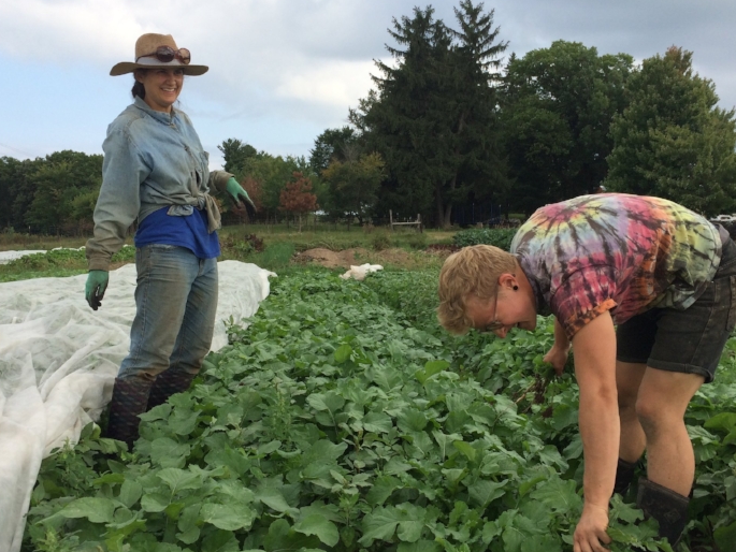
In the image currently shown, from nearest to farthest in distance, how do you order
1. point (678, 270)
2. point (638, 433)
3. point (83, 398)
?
1. point (678, 270)
2. point (638, 433)
3. point (83, 398)

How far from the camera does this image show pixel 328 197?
3752 cm

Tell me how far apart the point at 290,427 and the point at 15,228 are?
57771 millimetres

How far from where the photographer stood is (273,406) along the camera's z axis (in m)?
2.89

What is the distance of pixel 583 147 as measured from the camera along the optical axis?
139 feet

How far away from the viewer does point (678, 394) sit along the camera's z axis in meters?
1.94

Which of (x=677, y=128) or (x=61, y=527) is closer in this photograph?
(x=61, y=527)

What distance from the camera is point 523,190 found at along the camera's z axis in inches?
1720

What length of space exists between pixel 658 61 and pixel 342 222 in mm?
21531

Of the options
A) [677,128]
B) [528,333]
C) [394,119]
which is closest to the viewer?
[528,333]

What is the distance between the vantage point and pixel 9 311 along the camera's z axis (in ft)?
15.5

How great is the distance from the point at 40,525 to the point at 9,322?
9.34 ft

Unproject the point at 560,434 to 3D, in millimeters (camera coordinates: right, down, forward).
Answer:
(912, 750, 2845)

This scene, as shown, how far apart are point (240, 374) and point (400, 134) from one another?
36.4 metres

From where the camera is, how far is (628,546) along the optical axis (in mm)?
1944

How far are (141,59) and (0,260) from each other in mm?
21215

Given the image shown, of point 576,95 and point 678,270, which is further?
point 576,95

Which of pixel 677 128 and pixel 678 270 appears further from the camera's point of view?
pixel 677 128

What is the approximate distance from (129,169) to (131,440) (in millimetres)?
1309

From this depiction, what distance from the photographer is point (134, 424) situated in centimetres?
298

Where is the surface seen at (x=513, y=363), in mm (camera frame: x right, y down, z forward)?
(1005, 605, 4171)

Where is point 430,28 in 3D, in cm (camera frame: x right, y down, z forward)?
(414, -1635, 4021)

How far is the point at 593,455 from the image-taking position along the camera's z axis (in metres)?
1.62
